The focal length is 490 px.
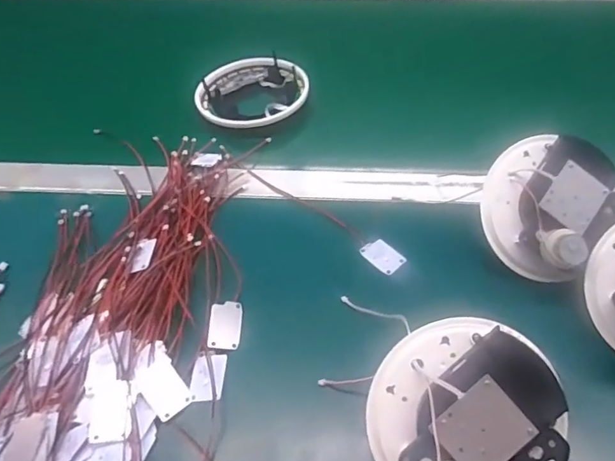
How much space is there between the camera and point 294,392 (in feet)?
1.273

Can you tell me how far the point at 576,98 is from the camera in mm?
1219

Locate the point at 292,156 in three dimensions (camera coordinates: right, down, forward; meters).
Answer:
(-0.037, -0.245, 1.623)

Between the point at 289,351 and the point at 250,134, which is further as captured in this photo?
the point at 250,134

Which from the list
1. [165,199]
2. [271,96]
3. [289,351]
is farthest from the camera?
[271,96]

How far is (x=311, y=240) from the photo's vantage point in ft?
1.554

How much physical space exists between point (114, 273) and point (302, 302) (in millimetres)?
165

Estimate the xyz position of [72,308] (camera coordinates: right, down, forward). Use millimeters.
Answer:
(-186, 62, 445)

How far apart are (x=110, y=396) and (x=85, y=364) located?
1.39 inches

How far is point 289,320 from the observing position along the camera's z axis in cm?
42.7

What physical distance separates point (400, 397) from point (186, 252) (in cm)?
24.3

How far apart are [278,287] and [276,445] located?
13.2 centimetres

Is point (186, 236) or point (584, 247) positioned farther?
point (186, 236)

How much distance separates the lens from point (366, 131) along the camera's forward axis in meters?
1.564

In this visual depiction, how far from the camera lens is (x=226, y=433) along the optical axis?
37.9 cm

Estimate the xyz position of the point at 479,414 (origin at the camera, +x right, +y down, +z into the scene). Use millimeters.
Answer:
(102, 109, 281)

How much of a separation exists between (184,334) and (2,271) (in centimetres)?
19.7

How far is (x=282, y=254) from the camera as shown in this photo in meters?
0.469

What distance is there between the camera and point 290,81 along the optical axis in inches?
24.71

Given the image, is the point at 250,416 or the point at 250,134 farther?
the point at 250,134

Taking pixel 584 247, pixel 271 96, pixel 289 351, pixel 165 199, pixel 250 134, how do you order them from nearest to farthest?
pixel 584 247
pixel 289 351
pixel 165 199
pixel 271 96
pixel 250 134

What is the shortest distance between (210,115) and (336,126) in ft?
3.491

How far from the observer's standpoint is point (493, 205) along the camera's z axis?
39.9 cm
